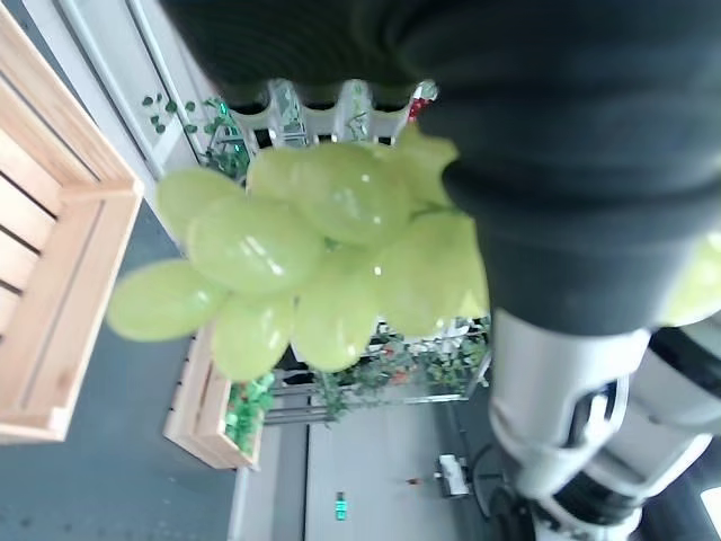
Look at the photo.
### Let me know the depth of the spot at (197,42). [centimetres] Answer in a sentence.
It's 7.3 centimeters away.

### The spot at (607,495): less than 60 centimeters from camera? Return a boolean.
true

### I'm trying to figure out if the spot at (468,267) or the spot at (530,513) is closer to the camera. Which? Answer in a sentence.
The spot at (468,267) is closer.

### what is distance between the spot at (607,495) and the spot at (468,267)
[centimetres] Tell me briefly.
Just about 25.5 centimeters.

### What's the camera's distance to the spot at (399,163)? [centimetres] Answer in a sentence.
It's about 11.8 centimeters away.

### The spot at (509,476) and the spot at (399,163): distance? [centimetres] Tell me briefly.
approx 11.4 centimeters

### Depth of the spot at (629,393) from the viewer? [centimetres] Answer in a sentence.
The camera is 24.3 centimeters from the spot at (629,393).

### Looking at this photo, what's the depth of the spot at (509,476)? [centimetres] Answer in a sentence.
It's 12.3 centimeters away.

